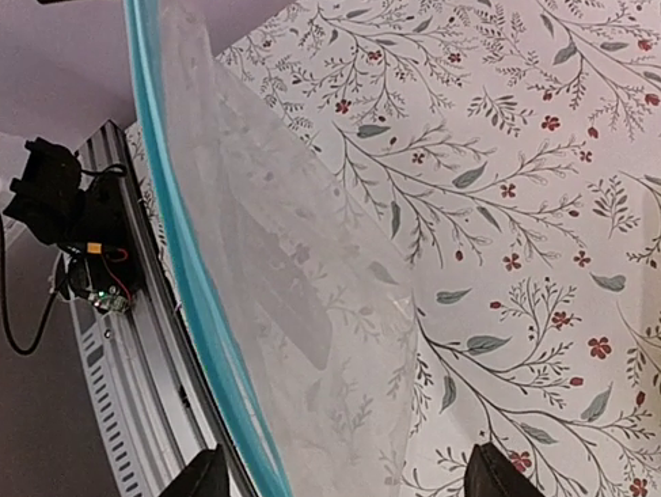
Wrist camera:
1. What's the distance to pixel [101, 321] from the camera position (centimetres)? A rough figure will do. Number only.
47
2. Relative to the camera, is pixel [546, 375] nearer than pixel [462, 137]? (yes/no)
yes
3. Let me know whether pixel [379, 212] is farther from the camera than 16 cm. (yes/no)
yes
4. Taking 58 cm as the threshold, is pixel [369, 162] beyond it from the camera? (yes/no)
no
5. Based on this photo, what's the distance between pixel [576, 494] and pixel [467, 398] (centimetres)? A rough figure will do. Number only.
11
